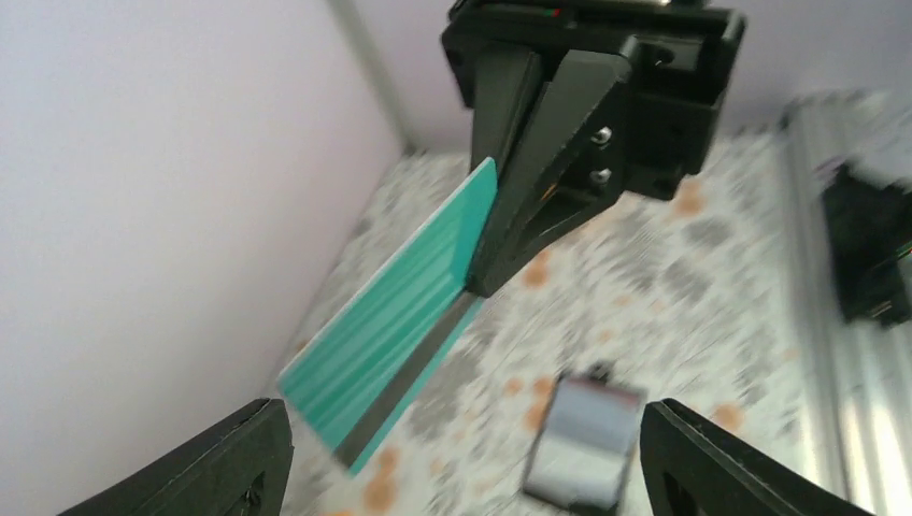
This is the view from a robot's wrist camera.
The thin credit card near column 353, row 381: left or right of the hand?

Left, that's it.

How much farther forward along the gripper's pointing direction is the thin credit card near column 353, row 381 than the fingertips? A rough figure will do.

About 2 centimetres.

